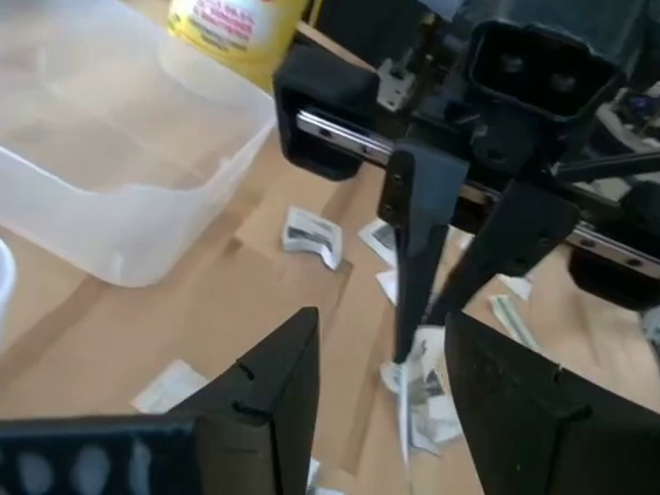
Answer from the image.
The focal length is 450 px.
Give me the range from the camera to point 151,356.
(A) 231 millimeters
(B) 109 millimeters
A
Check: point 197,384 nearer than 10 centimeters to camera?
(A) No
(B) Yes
A
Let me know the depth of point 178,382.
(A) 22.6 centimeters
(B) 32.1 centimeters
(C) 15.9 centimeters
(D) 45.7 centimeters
A
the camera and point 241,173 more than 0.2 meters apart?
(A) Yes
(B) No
A
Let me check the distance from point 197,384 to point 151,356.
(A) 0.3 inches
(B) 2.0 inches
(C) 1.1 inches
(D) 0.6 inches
C
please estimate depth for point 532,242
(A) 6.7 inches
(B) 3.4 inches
A
